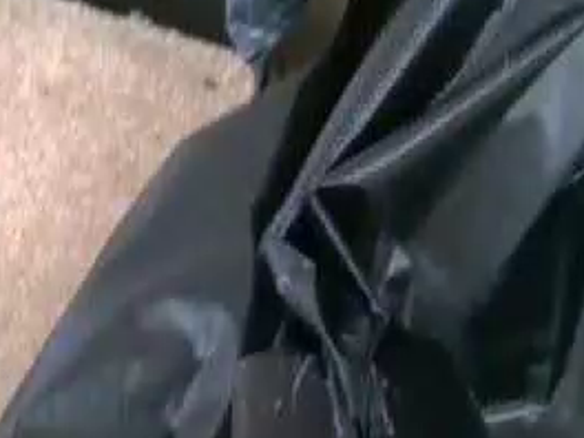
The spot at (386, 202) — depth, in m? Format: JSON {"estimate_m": 0.135}
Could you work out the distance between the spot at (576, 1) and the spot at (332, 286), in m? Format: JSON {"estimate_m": 0.060}
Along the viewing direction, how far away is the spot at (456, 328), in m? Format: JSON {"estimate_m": 0.136}
